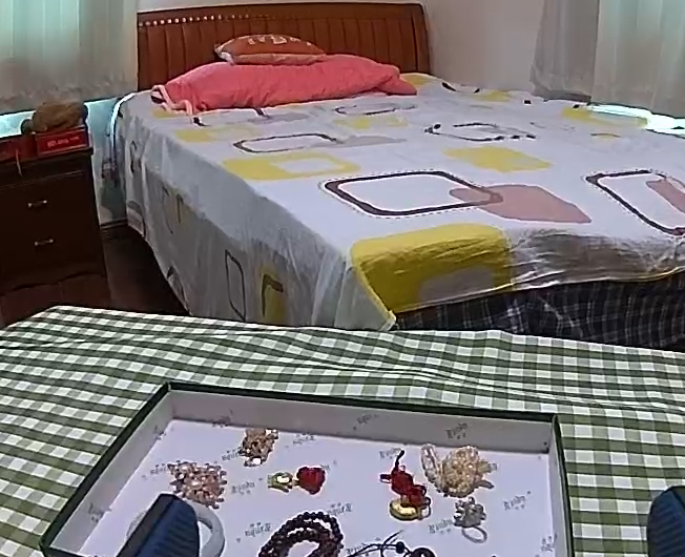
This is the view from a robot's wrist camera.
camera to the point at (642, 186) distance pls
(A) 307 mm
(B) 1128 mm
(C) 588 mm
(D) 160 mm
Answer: (B) 1128 mm
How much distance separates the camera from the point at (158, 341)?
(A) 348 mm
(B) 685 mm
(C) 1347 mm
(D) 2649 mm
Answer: (B) 685 mm
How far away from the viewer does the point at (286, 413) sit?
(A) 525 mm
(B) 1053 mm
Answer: (A) 525 mm
